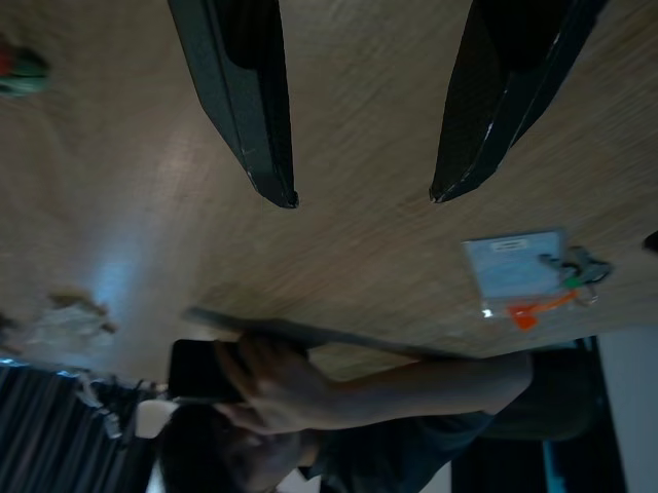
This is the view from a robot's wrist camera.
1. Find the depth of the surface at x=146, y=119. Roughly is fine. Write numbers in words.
one hundred eighty-one millimetres
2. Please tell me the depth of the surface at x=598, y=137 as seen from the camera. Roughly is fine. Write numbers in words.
one hundred sixty-five millimetres
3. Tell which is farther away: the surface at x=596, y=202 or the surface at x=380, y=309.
the surface at x=380, y=309
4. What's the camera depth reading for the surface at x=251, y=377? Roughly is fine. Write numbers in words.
four hundred twenty-three millimetres
